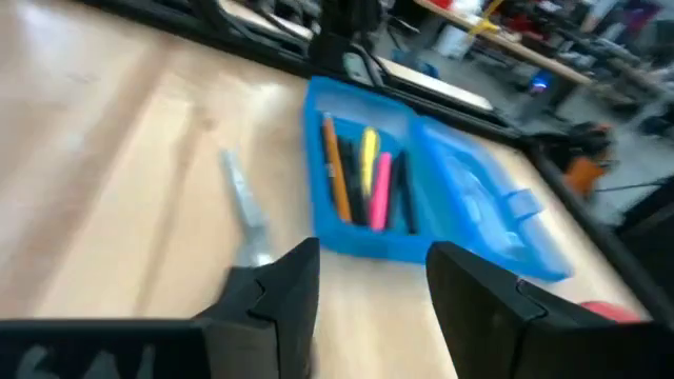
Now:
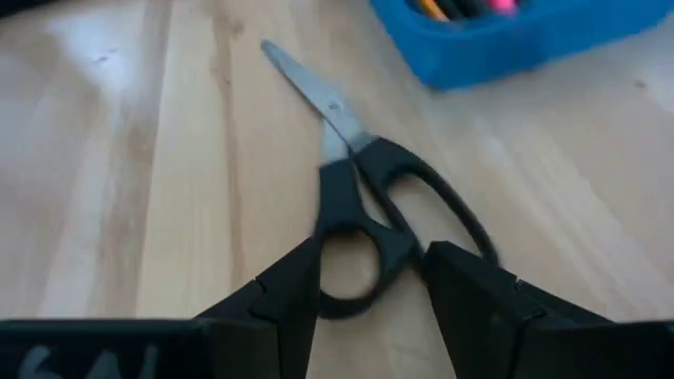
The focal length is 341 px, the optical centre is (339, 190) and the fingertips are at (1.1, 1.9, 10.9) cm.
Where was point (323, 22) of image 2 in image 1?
[272, 156]
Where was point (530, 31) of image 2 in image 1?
[384, 244]
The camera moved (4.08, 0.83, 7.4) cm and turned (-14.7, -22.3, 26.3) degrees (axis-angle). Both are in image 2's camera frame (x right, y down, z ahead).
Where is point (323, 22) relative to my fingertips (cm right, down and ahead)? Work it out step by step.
Same point in image 1: (272, 156)
Lens distortion: small
With the camera's turn undone = (272, 156) rotated by (14.7, 22.3, -26.3) degrees = (373, 71)
Shift in x = 373 − 323 = 50 px
Pixels from centre = 373 − 339 = 34 px
Depth = (focal length × move right − pixels from centre × move ahead) ÷ shift = (341 × 4.08 − 34 × 7.4) ÷ 50 = (1391.28 − 251.6) ÷ 50 = 1139.68 ÷ 50 = 22.8 cm
Right of the camera = (x − centre x) × depth ÷ focal length = (323 − 339) × 22.8 ÷ 341 = -1.1 cm
Down from the camera = (y − centre y) × depth ÷ focal length = (22 − 190) × 22.8 ÷ 341 = -11.2 cm
Offset = (right, down, depth) − fingertips = (-1.1, -11.2, 22.8) − (1.1, 1.9, 10.9) = (-2.2, -13.1, 11.9) cm
Between the fingers? no
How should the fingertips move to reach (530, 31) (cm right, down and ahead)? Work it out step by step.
Same point in image 1: (384, 244)
Lens distortion: small
With the camera's turn undone = (384, 244) rotated by (14.7, 22.3, -26.3) degrees = (532, 96)
Shift in y = 96 − 31 = 65 px
Pixels from centre = 96 − 190 = -94 px
Depth = (focal length × move down − pixels from centre × move ahead) ÷ shift = (341 × 0.83 − (-94) × 7.4) ÷ 65 = (283.03 − (-695.6)) ÷ 65 = 978.63 ÷ 65 = 15.1 cm
Right of the camera ≈ 8.6 cm
Down from the camera ≈ -7.2 cm
Offset = (right, down, depth) − fingertips = (8.6, -7.2, 15.1) − (1.1, 1.9, 10.9) = (7.5, -9.1, 4.2) cm
Between the fingers? no
